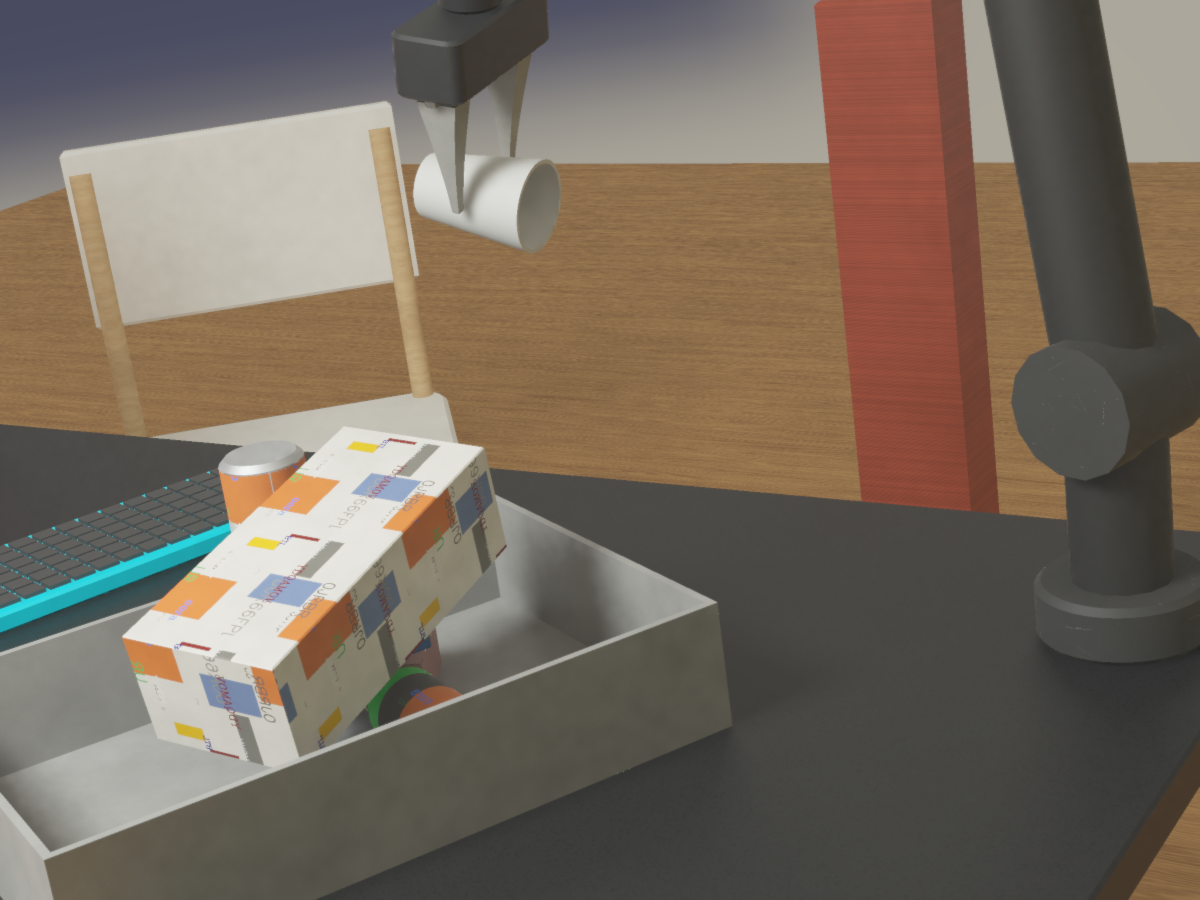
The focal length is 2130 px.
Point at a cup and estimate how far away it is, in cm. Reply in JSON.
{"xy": [496, 199], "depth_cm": 149.7}
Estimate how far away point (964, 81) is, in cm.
226.8
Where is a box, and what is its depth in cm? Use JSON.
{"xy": [317, 597], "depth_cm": 109.0}
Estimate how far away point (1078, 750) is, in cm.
110.6
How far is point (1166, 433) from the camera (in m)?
1.17
